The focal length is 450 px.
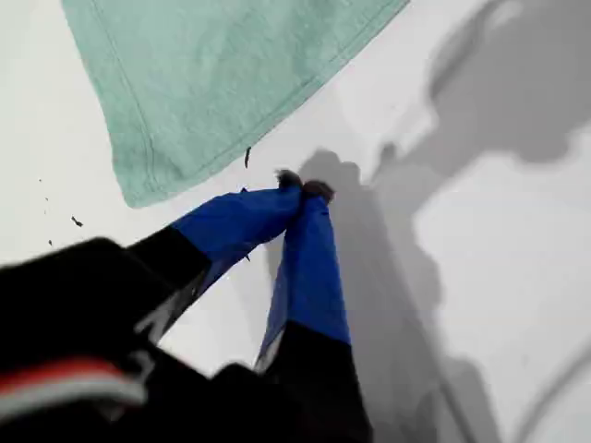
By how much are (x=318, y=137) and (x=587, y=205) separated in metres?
0.10

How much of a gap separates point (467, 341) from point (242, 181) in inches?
4.60

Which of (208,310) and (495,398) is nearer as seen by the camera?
(495,398)

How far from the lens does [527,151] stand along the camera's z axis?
0.15 m

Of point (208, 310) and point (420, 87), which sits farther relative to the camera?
point (208, 310)

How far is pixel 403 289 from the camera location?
0.580 feet

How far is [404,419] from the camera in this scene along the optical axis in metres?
0.18

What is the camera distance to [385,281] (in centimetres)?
18.1

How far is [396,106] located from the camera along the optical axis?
6.65 inches

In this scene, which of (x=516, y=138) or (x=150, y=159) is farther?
(x=150, y=159)

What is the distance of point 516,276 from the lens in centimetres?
15.4

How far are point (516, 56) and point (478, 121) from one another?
0.073 ft

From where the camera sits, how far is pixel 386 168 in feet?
0.57

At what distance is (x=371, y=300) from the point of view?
185 mm

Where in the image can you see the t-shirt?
[221,74]

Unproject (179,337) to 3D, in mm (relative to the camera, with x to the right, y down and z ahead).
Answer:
(-63, 64, 253)

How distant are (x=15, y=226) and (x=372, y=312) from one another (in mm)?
276

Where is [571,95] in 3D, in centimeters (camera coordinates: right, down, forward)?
(8.5, -3.9, 14.0)
